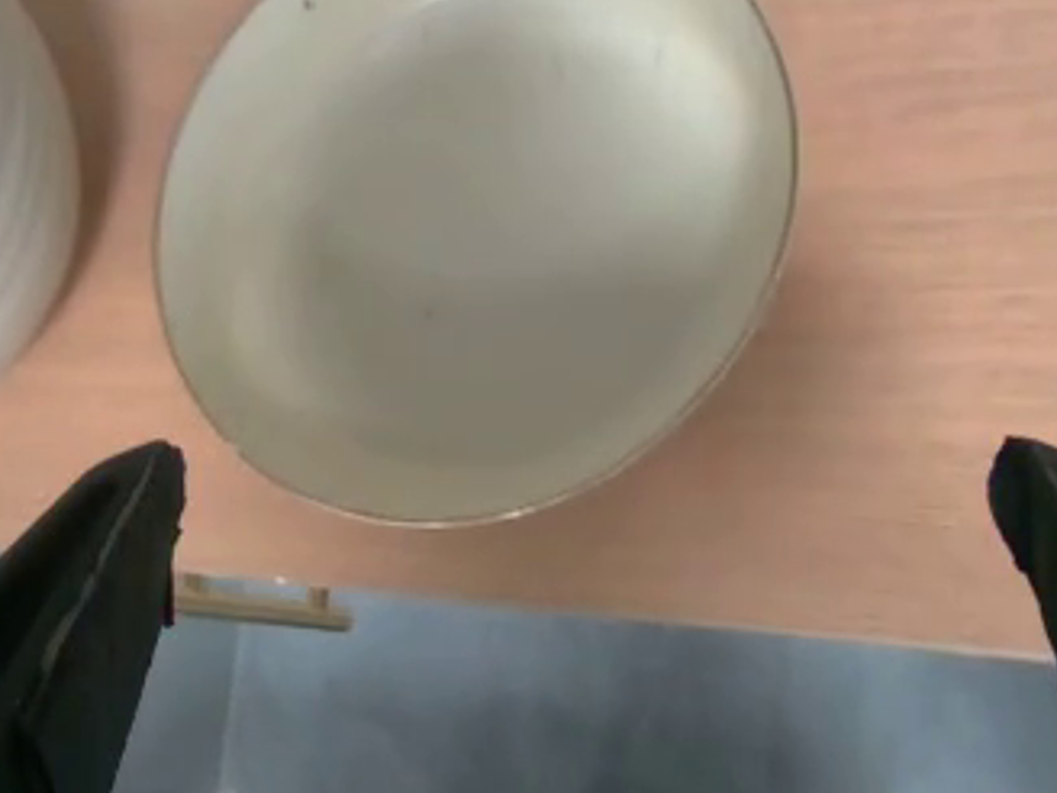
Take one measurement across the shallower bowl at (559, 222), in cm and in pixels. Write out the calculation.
True span ≈ 14.9 cm
Edge pixels: (159, 222), (791, 222)
Span in pixels = 791 - 159 = 632 px
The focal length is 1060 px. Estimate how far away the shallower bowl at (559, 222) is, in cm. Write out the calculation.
Distance = focal length · true span / span in pixels = 1060 · 14.9 / 632 = 25.0 cm
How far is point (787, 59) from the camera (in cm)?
24.9
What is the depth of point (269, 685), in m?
1.11
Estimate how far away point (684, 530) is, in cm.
23.0
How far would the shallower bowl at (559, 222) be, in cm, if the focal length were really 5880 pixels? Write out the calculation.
Distance = focal length · true span / span in pixels = 5880 · 14.9 / 632 = 138.6 cm
